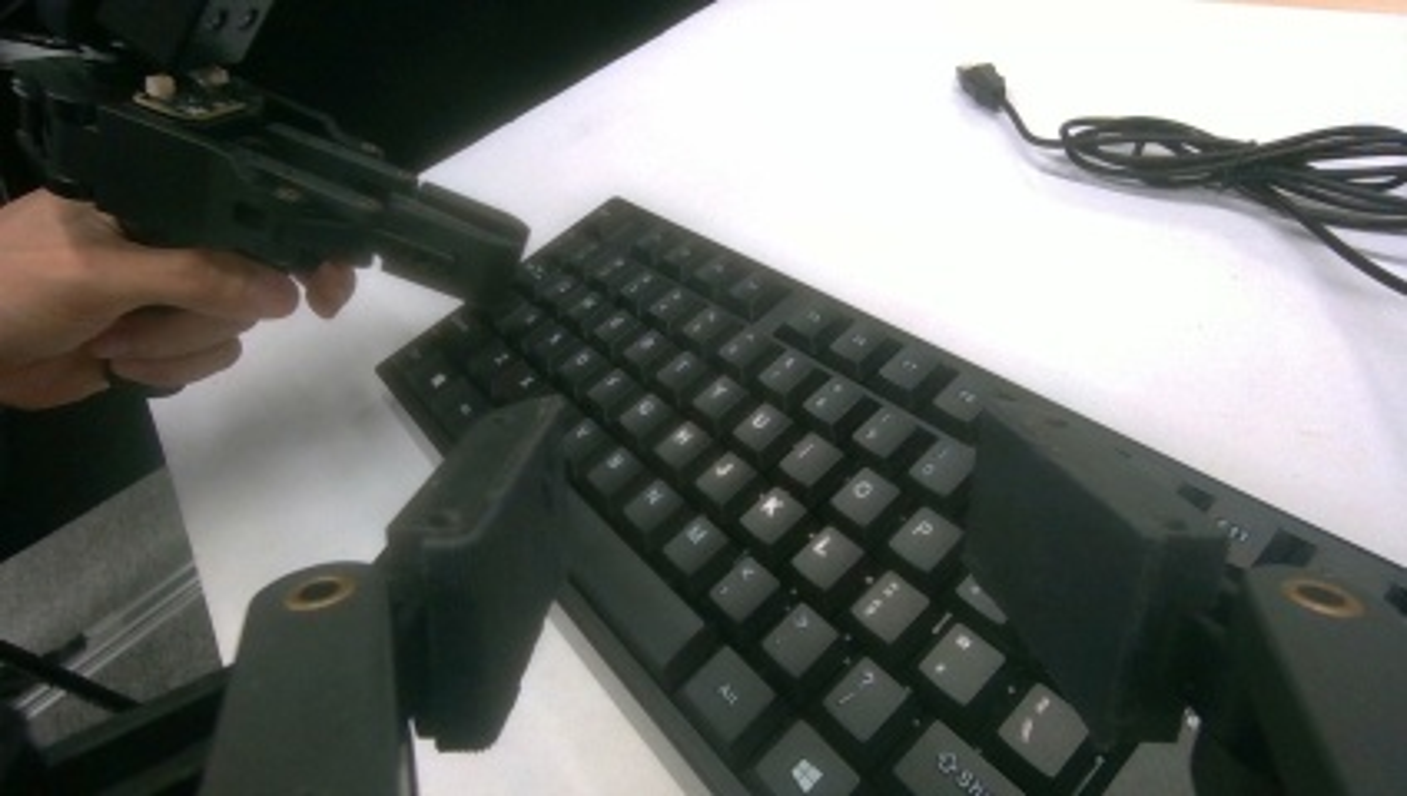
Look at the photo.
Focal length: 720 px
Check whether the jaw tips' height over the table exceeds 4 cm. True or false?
true

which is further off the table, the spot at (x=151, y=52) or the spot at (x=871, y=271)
the spot at (x=151, y=52)

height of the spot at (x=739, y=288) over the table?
roughly 2.3 cm

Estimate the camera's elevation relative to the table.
roughly 17.6 cm

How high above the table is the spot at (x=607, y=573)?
roughly 1.8 cm

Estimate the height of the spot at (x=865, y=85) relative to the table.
roughly 0.0 cm

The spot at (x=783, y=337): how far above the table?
roughly 1.8 cm

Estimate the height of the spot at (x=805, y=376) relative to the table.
roughly 2.3 cm

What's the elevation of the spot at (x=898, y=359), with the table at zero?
roughly 2.3 cm

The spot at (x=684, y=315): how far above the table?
roughly 2.1 cm

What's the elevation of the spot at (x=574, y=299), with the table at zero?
roughly 2.0 cm

